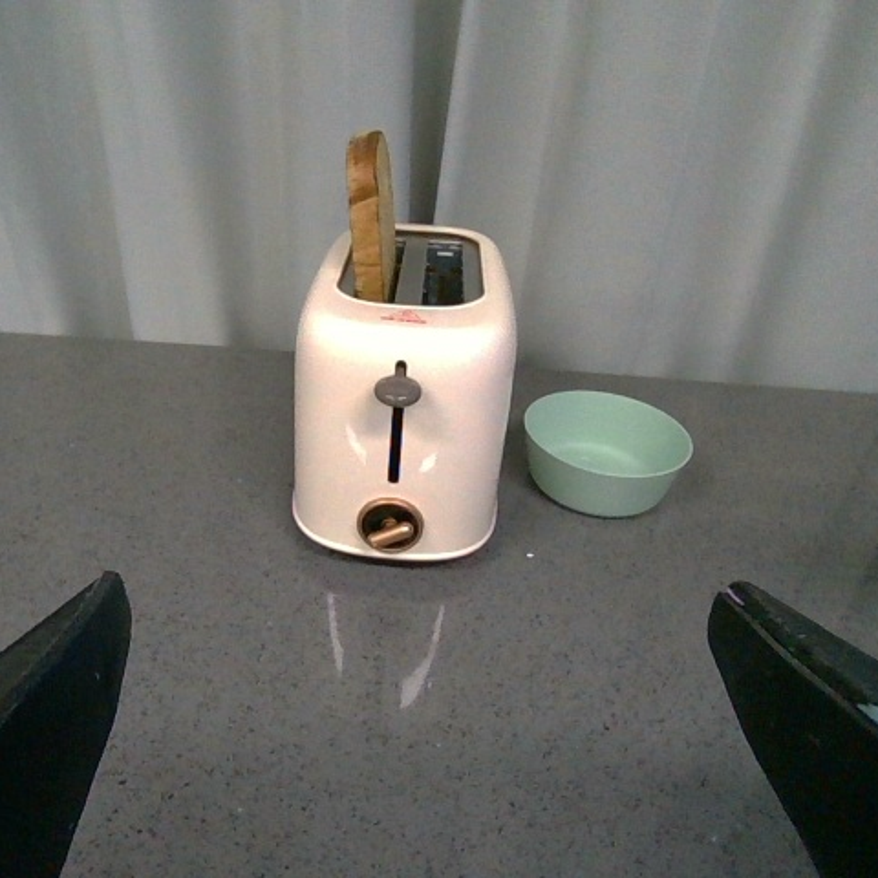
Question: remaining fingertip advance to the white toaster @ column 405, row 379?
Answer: Still 26.2 cm.

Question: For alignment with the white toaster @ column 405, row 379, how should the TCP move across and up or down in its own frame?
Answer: It's 2.0 cm right and 8.6 cm down in the gripper's frame.

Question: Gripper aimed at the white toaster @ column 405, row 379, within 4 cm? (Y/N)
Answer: N

